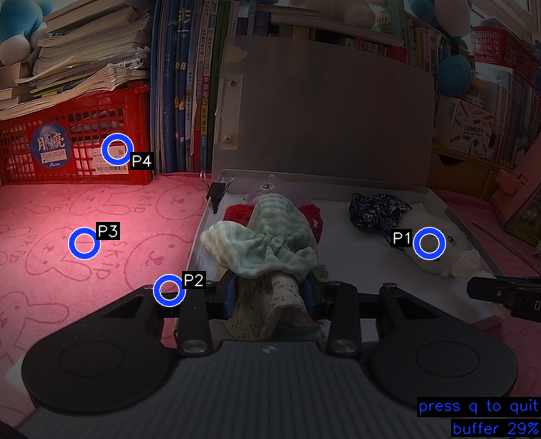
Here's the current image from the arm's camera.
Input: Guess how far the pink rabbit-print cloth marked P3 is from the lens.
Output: It's 8.1 inches away.
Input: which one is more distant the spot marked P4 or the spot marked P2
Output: Farther: the spot marked P4
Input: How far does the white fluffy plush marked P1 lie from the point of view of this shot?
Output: About 8.0 inches from the camera.
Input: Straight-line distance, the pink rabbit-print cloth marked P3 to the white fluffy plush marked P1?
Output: Estimated: 13.3 inches.
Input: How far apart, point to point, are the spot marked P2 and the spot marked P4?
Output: Best guess: 9.1 inches.
